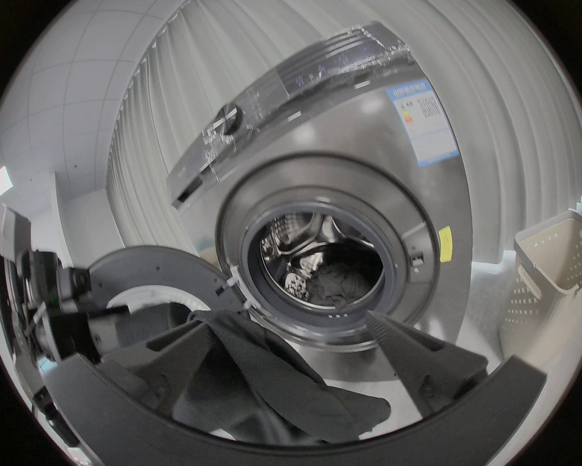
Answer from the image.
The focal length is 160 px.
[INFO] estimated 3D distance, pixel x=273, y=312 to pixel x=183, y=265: 25.3 centimeters
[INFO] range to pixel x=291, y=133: 20.8 centimeters
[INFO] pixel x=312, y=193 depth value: 24.2 centimeters
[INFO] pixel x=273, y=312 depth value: 38.9 centimeters
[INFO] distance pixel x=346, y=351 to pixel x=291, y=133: 49.6 centimeters
